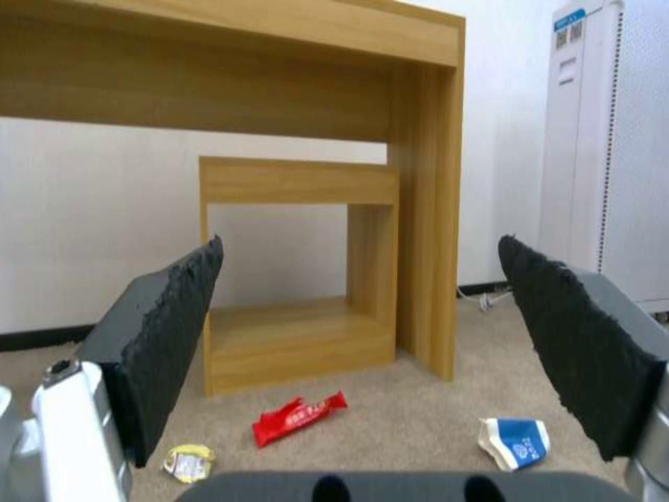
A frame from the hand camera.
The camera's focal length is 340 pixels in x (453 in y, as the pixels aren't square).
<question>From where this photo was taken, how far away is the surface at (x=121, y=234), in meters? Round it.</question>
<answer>~1.22 m</answer>
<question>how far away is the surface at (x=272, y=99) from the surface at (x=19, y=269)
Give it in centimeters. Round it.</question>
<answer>~95 cm</answer>
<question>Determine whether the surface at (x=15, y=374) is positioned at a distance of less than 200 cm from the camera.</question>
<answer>yes</answer>
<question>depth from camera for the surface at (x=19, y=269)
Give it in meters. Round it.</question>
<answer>~1.12 m</answer>
